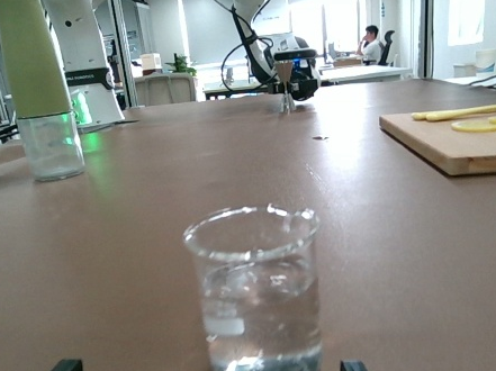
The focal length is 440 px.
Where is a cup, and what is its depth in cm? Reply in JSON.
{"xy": [51, 138], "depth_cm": 56.3}
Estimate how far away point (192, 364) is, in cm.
18.1
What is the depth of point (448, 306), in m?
0.201
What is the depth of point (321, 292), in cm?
22.5
